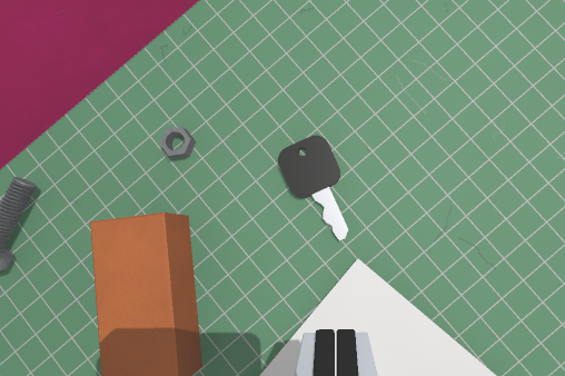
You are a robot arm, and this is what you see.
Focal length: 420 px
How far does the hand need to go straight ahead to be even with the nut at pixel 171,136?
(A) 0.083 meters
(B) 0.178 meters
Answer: A
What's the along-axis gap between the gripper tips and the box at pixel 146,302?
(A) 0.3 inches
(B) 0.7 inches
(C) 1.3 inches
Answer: C
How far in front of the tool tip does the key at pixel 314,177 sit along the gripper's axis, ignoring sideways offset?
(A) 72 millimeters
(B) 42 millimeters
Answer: A
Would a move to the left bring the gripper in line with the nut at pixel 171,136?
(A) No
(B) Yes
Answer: B
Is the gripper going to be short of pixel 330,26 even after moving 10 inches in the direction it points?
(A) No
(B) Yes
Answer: A
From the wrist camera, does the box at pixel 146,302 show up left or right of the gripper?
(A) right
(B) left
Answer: B
